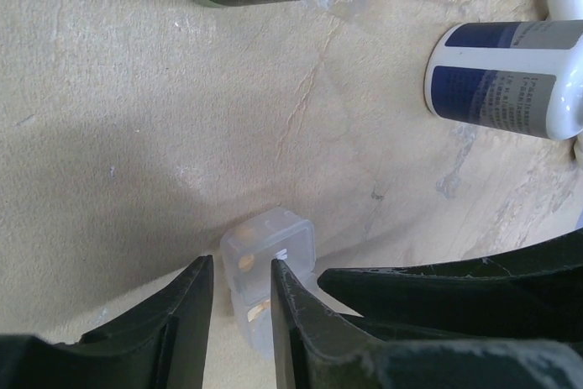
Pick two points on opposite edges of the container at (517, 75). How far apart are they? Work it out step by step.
True size ~ 5.0 cm
Opposite edges: (517, 22), (517, 132)
Size in the image = 132 - 22 = 110 px
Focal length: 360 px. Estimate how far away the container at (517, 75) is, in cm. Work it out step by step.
Depth = focal length * true size / size in the image = 360 * 5.0 / 110 = 16.4 cm
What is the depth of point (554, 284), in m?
0.13
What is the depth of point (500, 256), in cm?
14.9
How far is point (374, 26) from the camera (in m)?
0.16
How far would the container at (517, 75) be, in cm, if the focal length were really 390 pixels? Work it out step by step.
Depth = focal length * true size / size in the image = 390 * 5.0 / 110 = 17.7 cm
